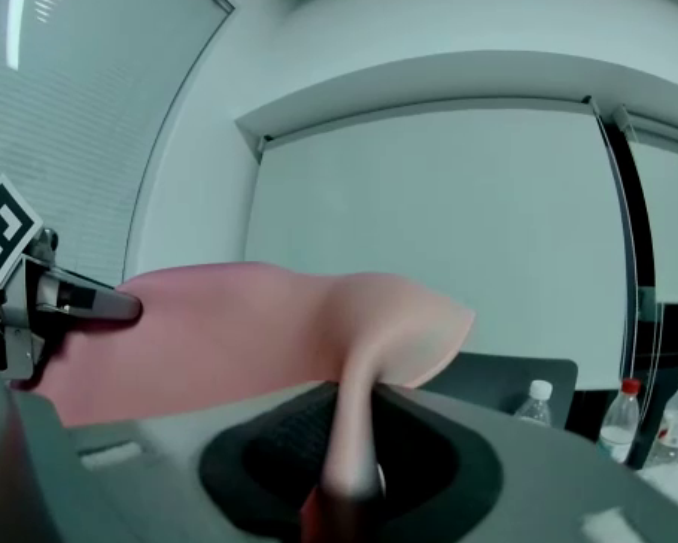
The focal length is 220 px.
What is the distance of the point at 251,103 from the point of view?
2.665 feet

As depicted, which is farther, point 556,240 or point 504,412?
point 556,240

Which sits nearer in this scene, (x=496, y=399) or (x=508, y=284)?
(x=496, y=399)

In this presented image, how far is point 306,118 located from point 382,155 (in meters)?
0.397

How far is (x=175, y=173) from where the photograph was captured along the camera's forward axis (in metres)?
0.659

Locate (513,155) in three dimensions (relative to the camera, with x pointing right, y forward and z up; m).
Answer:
(0.485, 0.487, 0.327)

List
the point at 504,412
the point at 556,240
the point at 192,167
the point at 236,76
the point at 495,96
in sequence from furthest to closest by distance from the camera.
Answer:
the point at 236,76 > the point at 192,167 > the point at 495,96 > the point at 556,240 > the point at 504,412

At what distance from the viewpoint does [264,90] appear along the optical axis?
0.789 m

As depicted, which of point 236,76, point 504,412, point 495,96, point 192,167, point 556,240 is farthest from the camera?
point 236,76

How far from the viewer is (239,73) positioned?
0.803 metres

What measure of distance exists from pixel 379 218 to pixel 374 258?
122 millimetres

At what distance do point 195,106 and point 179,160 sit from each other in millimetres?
237

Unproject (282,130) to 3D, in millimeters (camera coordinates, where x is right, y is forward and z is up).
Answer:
(-257, 894, 621)

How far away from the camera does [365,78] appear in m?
0.592

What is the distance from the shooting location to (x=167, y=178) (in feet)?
2.092

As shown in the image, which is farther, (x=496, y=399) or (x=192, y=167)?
(x=192, y=167)

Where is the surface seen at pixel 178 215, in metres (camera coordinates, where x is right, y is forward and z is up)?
(-0.560, 0.688, 0.191)

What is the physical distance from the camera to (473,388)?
12.78 inches

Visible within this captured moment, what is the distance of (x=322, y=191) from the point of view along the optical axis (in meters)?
0.758

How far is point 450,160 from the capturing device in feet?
1.870

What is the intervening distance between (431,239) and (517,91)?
0.588 m

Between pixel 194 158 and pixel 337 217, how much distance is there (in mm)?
585

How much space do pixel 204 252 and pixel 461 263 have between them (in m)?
0.861
